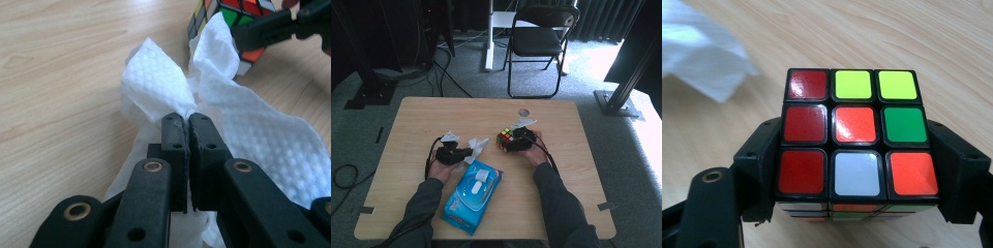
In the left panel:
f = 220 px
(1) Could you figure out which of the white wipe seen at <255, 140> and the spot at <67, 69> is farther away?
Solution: The spot at <67, 69>.
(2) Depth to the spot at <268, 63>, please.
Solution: 25.8 cm.
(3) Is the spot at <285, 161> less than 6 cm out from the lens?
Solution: No.
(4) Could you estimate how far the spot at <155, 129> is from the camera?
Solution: 11.1 cm.
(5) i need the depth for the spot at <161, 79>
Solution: 10.9 cm.
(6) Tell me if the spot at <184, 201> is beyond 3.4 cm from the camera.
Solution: Yes.
